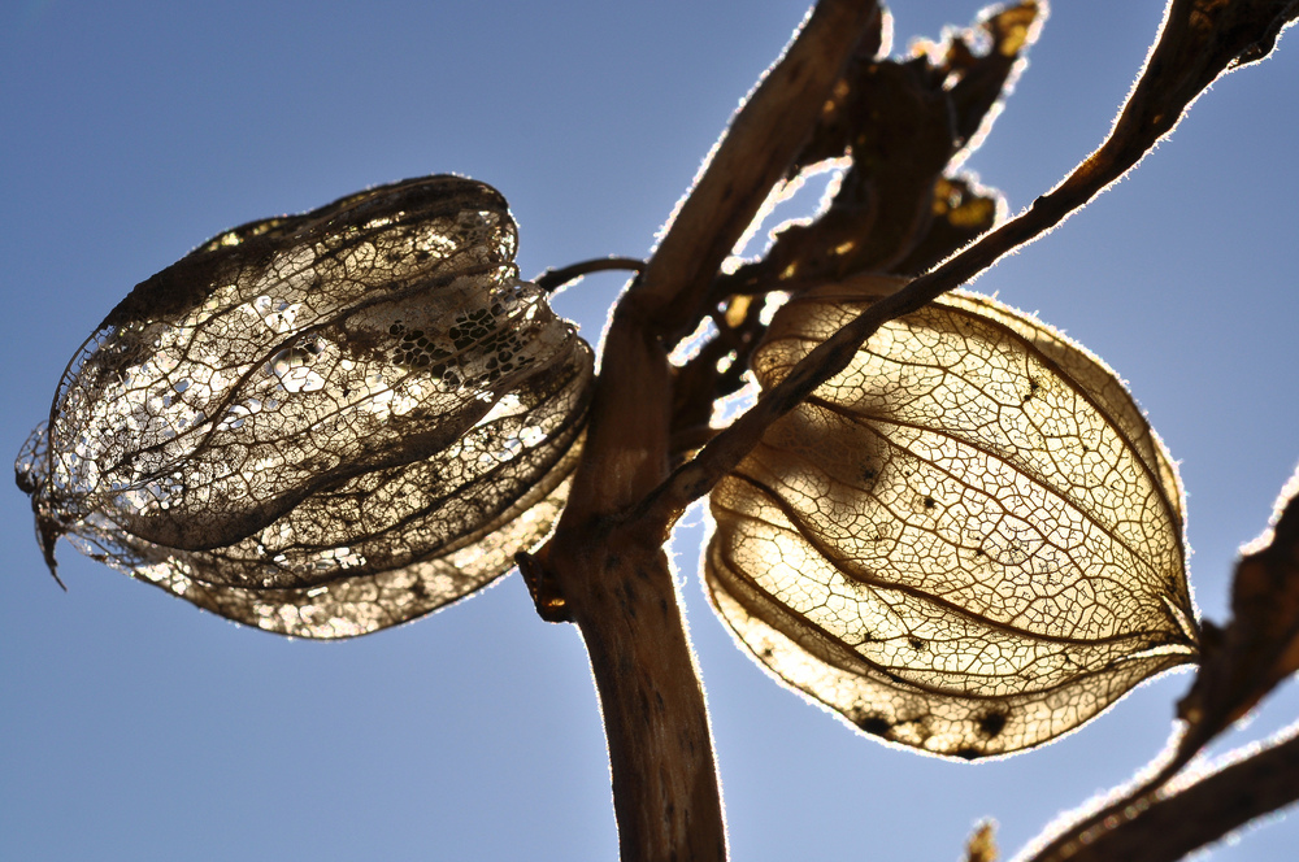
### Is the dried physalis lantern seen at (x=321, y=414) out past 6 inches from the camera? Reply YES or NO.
NO.

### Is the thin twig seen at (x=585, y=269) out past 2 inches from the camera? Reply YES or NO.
YES.

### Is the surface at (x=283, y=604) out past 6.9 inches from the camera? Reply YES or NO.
NO.

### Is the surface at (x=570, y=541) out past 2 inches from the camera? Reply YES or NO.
YES.

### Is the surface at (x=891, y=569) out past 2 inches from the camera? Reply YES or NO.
YES.

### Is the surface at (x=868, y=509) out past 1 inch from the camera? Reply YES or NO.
YES.

